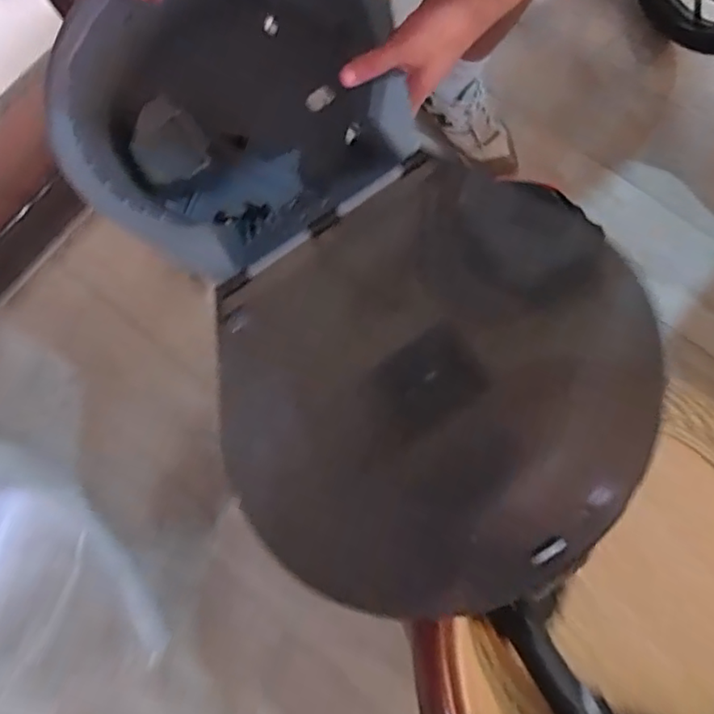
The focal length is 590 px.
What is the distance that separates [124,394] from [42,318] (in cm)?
21.2

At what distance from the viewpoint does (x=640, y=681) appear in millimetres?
707

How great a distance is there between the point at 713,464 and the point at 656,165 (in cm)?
61.8

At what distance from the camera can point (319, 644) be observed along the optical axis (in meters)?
1.049

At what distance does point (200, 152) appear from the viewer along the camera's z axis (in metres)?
0.542

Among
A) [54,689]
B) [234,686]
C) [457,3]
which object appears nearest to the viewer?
[457,3]

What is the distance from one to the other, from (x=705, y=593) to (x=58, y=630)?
861 millimetres

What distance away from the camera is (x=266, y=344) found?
46.8 cm

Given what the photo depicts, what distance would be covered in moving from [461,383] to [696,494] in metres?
0.456

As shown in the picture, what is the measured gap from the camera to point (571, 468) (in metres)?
0.413

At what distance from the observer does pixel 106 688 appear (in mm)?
975

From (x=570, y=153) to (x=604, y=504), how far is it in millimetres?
967

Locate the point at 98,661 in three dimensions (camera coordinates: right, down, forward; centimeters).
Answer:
(-37.9, 42.8, 94.8)

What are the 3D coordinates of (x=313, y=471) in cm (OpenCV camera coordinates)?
(-3.1, 7.5, 43.8)

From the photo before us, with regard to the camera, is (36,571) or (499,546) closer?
(499,546)

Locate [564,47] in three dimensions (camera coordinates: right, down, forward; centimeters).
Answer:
(43.4, -65.0, 113.7)

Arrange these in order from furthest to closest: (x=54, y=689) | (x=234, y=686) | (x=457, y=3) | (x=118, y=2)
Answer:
(x=234, y=686)
(x=54, y=689)
(x=118, y=2)
(x=457, y=3)

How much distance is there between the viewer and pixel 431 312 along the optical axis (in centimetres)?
47.5

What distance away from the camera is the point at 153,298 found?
1.063 m

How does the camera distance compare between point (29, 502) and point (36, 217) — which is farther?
point (36, 217)

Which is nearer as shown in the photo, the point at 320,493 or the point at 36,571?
the point at 320,493

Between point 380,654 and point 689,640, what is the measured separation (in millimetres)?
474

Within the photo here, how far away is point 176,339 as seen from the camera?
3.513 feet
